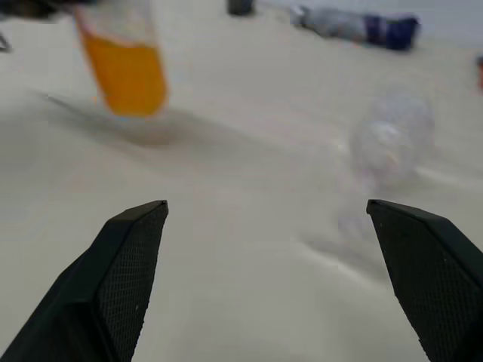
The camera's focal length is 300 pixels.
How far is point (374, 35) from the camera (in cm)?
52.5
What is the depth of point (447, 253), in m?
0.065
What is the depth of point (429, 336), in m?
0.071
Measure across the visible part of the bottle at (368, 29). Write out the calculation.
Actual span ≈ 25.0 cm
Edges: (291, 21), (415, 34)
Apparent span = √((415 - 291)² + (34 - 21)²) = 125 px
